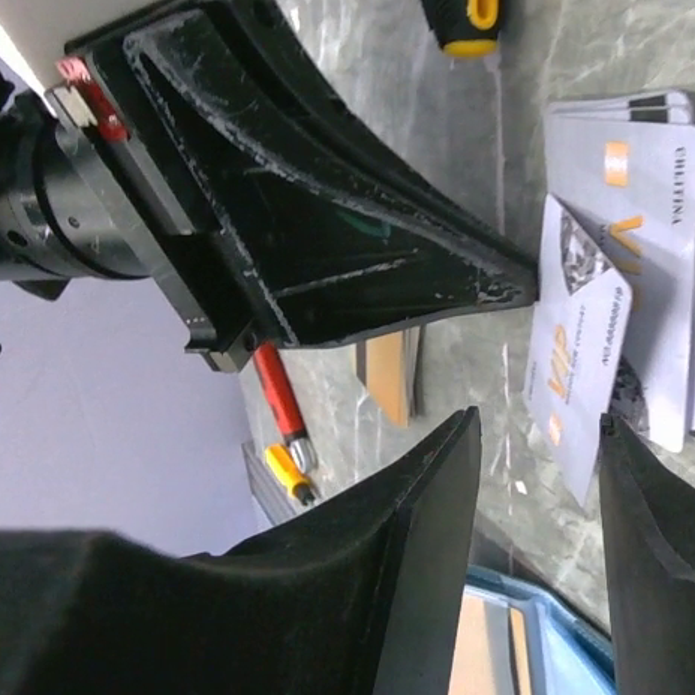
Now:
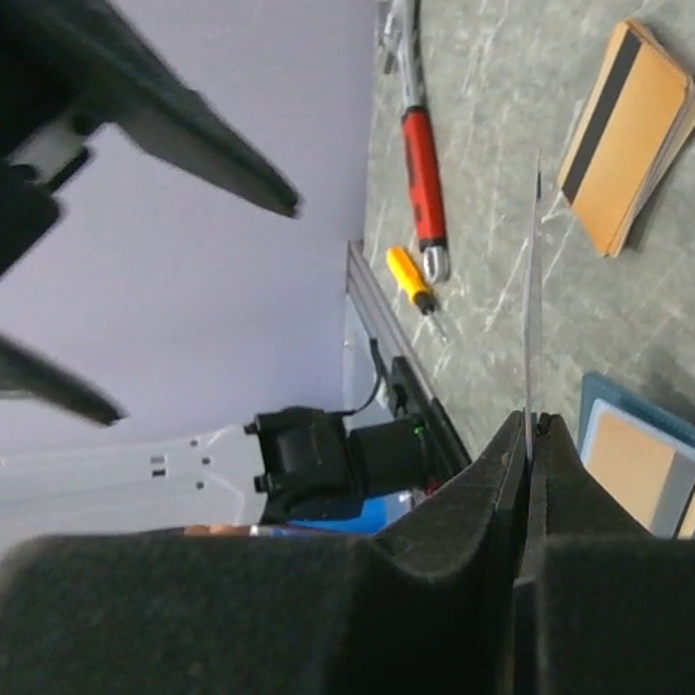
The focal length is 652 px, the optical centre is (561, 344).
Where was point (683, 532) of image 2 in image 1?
[520, 674]
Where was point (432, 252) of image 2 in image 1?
[295, 445]
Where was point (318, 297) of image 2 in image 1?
[224, 507]
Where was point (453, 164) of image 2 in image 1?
[292, 361]
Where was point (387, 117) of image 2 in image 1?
hidden
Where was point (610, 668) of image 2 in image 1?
on the gripper
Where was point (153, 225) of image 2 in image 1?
[31, 486]
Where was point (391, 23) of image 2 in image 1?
hidden
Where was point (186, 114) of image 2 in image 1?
moved
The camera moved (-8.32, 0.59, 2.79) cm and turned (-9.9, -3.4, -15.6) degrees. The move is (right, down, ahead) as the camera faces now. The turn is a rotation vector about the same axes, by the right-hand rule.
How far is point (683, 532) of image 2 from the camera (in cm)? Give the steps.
Same point in image 1: (520, 674)
Lens distortion: small
Without the rotation = (520, 674) rotated by (9.9, 3.4, 15.6) degrees = (493, 527)
Parallax in x = 493 - 683 = -190 px
Pixels from centre = 493 - 561 = -68 px
Depth = (focal length × move right - pixels from centre × move ahead) / parallax = (652 × (-8.32) - (-68) × 2.79) / (-190) = (-5424.64 - (-189.72)) / (-190) = -5234.92 / (-190) = 27.6 cm
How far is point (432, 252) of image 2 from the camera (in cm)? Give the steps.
Same point in image 1: (295, 445)
Lens distortion: small
Without the rotation = (295, 445) rotated by (9.9, 3.4, 15.6) degrees = (338, 264)
Parallax in x = 338 - 432 = -94 px
Pixels from centre = 338 - 561 = -223 px
Depth = (focal length × move right - pixels from centre × move ahead) / parallax = (652 × (-8.32) - (-223) × 2.79) / (-94) = (-5424.64 - (-622.17)) / (-94) = -4802.47 / (-94) = 51.1 cm
